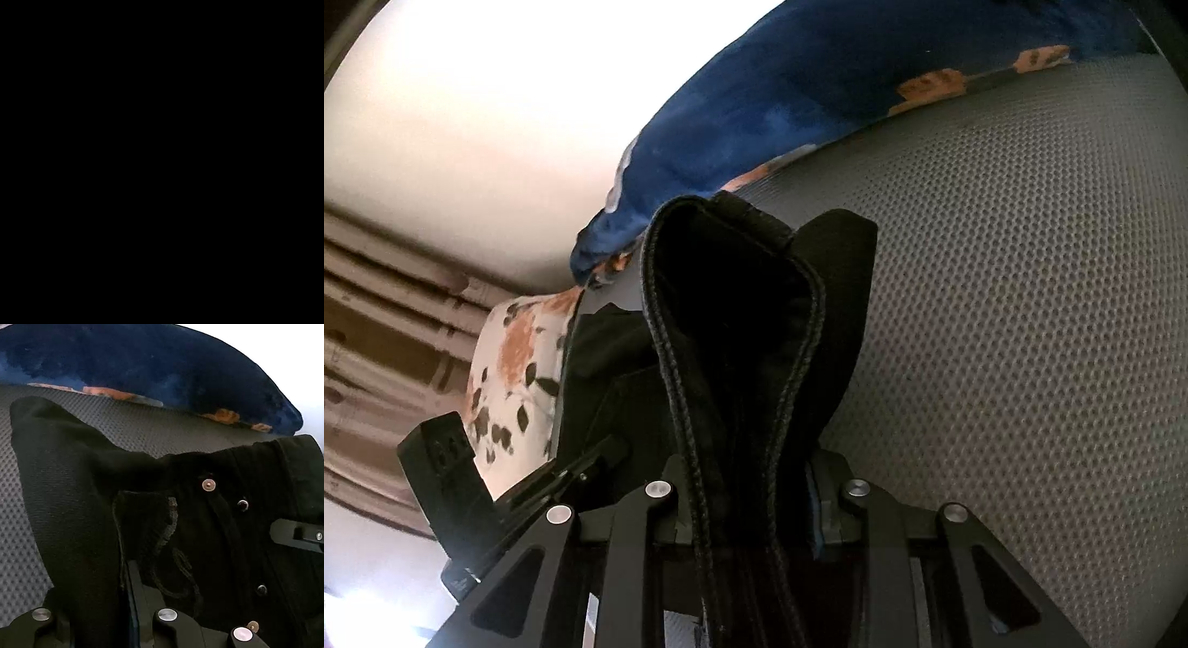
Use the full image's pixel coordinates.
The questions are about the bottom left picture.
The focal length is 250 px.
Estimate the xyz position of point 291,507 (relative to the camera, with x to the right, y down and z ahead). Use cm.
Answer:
(9.2, 1.3, 15.9)

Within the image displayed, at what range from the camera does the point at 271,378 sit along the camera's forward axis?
1.496 ft

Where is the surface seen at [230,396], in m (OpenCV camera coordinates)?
(0.110, -0.133, 0.358)

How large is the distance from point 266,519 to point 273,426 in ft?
1.141

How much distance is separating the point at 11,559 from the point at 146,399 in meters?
0.254

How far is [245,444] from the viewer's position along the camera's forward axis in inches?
15.85

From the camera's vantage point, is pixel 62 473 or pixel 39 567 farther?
pixel 39 567

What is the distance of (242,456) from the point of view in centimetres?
16.7

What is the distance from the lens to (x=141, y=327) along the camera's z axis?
0.866 ft

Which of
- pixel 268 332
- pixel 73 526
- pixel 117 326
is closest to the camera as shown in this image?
pixel 73 526

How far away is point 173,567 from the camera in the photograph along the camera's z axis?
13.9 centimetres

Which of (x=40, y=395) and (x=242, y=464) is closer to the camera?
(x=242, y=464)

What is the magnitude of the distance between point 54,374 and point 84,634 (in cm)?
26.3

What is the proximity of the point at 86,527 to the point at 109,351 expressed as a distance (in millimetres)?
231

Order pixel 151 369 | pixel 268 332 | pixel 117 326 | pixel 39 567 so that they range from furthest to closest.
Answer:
pixel 268 332 > pixel 151 369 > pixel 117 326 > pixel 39 567

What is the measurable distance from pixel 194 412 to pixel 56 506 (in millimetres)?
300

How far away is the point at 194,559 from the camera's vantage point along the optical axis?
0.144m

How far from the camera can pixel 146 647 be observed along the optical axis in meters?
0.065

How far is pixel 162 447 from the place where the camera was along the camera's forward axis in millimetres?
292

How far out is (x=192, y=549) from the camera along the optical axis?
0.478 feet

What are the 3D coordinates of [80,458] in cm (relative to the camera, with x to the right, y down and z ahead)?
(-3.8, -1.3, 11.4)

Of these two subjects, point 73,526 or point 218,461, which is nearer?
point 73,526

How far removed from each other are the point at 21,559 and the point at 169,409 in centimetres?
27.8
